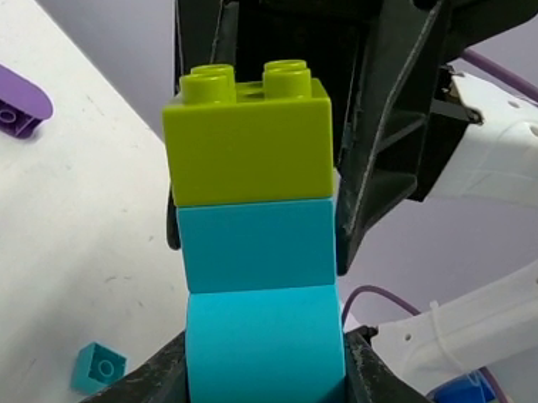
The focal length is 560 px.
- how long is the cyan brick seen at 255,245 actually, not in the image
Report lengths in cm.
- 3.2 cm.
- Distance, the cyan brick seen at 255,245 to the lime brick seen at 242,141? Report lengths in cm.
- 2.2 cm.
